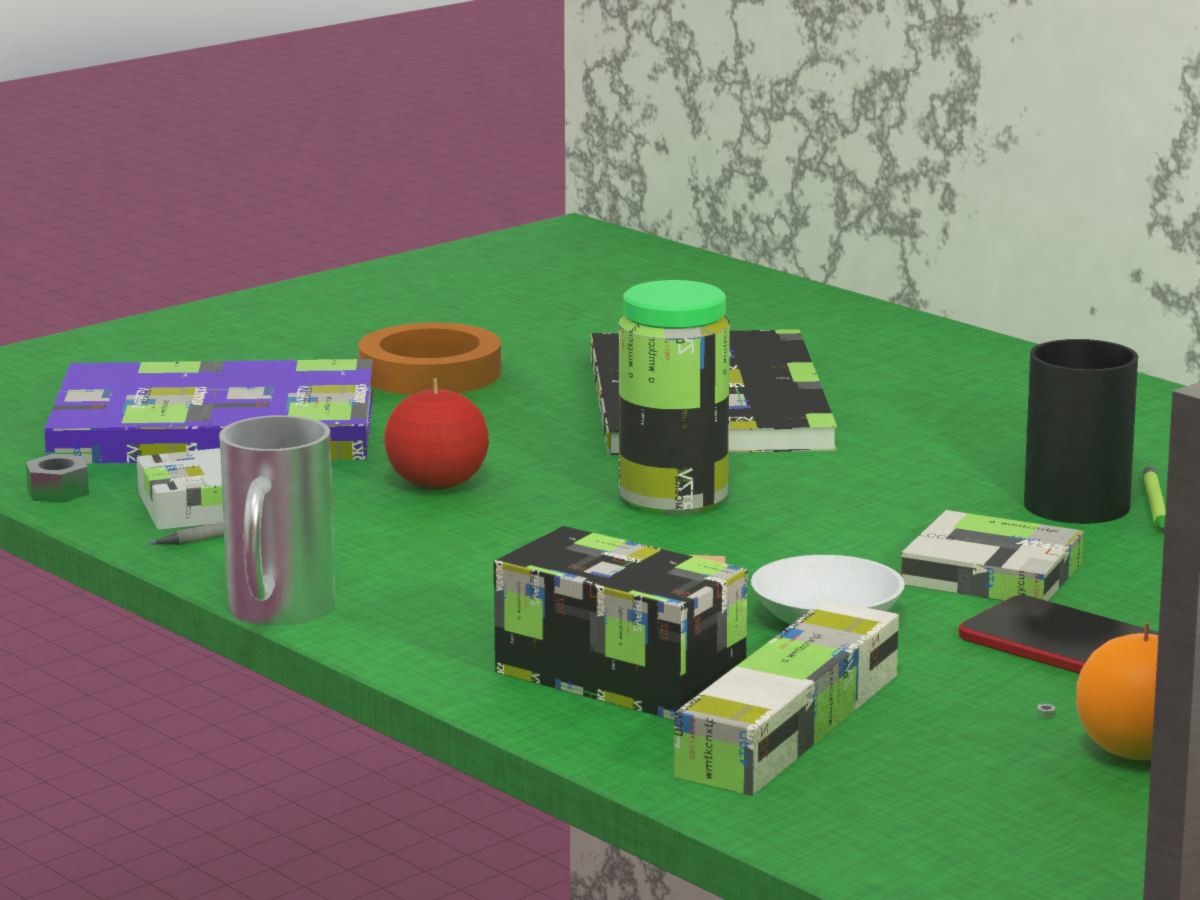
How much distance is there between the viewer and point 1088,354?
7.071 ft

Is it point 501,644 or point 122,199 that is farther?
point 122,199

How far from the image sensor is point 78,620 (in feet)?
13.166

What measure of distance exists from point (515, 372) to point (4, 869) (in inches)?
46.64

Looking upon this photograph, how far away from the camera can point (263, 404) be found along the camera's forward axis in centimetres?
228.5

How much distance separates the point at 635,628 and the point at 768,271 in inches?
36.40

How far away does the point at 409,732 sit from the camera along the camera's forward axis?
1856mm

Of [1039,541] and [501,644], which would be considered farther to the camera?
[1039,541]

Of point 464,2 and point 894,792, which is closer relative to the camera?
point 894,792

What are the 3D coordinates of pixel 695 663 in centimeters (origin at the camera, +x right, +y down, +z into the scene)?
(5.4, 12.1, 182.2)

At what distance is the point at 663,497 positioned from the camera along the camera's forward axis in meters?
2.132

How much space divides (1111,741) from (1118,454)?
1.320ft

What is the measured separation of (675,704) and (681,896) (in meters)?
1.202

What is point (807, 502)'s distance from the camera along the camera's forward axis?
216.4 centimetres

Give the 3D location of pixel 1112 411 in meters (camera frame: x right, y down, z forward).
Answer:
(0.335, -0.025, 2.102)

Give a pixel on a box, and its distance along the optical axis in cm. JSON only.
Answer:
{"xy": [785, 697], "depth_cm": 175.4}

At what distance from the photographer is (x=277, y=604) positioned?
1955 millimetres

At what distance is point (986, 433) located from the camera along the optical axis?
7.544 ft
